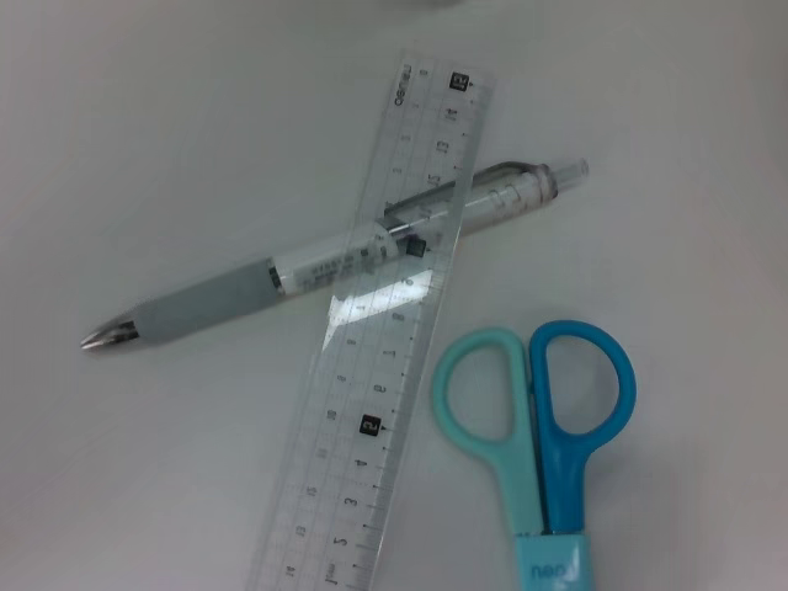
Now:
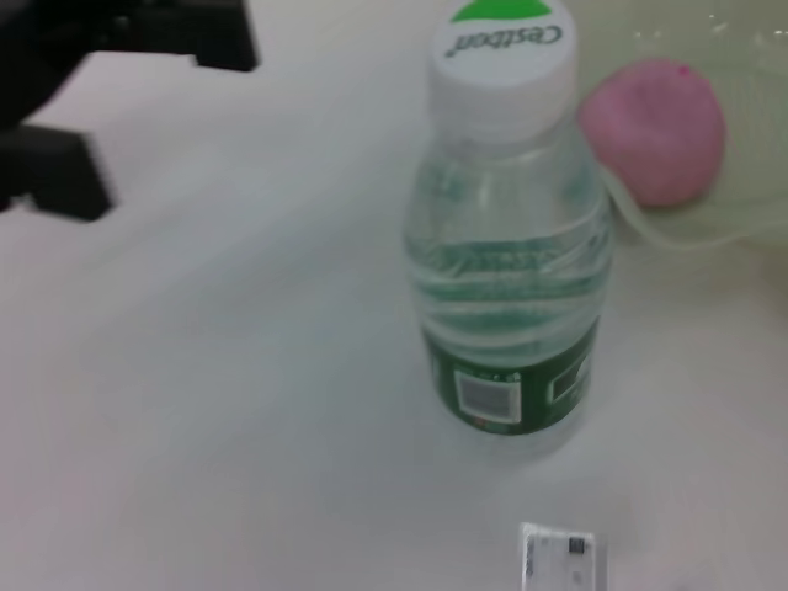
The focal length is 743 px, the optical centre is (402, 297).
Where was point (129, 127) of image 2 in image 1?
out of view
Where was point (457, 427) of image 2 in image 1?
out of view
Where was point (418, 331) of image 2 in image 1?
out of view
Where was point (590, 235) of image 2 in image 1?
out of view
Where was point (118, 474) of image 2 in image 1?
out of view
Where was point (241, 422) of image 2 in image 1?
out of view
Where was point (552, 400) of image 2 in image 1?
out of view
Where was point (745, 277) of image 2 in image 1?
out of view
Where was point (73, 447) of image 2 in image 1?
out of view
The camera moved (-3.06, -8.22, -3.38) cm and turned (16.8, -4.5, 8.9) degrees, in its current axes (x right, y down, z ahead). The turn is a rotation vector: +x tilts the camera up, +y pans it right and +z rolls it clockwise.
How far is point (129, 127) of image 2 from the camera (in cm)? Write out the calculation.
Same point in image 1: out of view, so can't triangulate
Depth ≈ 42.2 cm
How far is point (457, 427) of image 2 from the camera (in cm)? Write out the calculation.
Same point in image 1: out of view, so can't triangulate
Depth ≈ 29.7 cm
